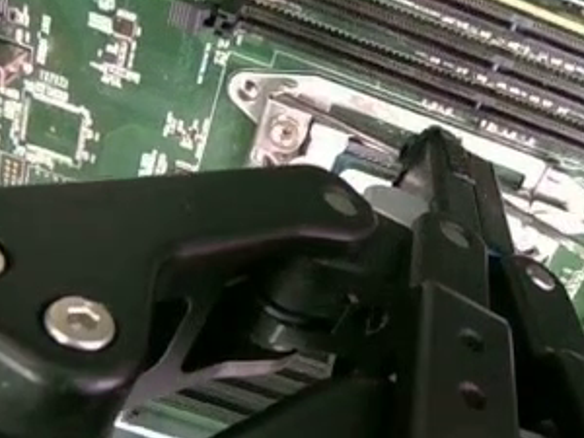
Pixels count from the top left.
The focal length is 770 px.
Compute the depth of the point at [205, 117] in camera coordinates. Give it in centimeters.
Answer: Around 20.4 centimeters.
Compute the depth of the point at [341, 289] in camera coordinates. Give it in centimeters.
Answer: Around 11.2 centimeters.
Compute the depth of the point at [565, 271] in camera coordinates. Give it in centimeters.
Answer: Around 20.7 centimeters.
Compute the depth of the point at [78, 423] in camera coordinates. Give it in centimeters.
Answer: Around 7.5 centimeters.
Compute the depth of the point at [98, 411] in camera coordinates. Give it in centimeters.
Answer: Around 7.5 centimeters.
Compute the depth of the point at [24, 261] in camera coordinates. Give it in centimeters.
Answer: Around 8.1 centimeters.
